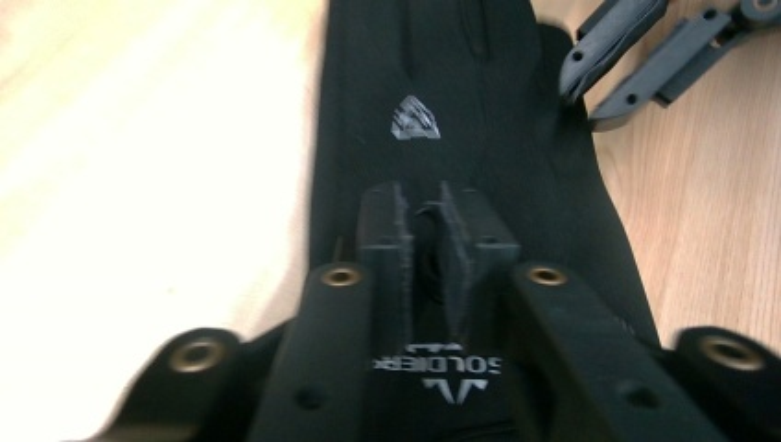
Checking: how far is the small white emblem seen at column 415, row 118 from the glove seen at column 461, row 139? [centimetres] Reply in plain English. The distance is about 2.1cm.
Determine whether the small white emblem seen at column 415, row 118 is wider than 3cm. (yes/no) no
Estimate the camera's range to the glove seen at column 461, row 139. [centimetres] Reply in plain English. Looks like 16.3cm.
